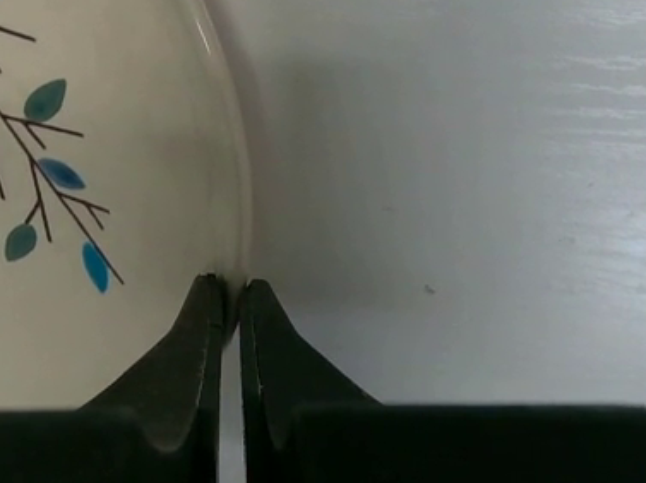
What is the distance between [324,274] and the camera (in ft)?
0.49

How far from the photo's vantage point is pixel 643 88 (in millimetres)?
122

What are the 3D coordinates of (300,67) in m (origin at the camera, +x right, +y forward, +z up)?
(-0.005, 0.132, 0.035)

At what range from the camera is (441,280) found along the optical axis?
146 millimetres

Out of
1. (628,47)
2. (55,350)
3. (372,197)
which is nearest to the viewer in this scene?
(628,47)

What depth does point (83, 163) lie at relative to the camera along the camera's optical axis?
14.4cm

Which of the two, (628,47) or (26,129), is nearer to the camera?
(628,47)

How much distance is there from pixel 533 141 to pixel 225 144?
0.197ft

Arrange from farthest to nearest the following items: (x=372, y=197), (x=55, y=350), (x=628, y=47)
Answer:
(x=55, y=350)
(x=372, y=197)
(x=628, y=47)

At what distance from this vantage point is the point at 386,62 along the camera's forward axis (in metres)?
0.13

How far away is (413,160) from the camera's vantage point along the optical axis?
136mm

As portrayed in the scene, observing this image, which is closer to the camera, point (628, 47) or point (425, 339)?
point (628, 47)

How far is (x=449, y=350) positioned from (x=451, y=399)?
1.3 cm

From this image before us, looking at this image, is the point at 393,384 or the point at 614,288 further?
the point at 393,384

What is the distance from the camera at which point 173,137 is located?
0.14 meters

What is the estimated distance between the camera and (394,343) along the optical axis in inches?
6.09

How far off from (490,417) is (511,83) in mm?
101

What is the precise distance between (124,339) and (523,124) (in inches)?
3.98

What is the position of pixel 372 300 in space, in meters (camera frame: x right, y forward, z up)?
(0.010, 0.151, -0.013)

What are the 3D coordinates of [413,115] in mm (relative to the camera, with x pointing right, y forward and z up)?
(17, 132, 24)

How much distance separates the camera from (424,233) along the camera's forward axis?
14.2 cm

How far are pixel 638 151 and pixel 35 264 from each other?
0.431 ft

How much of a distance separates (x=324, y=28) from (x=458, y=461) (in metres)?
0.11
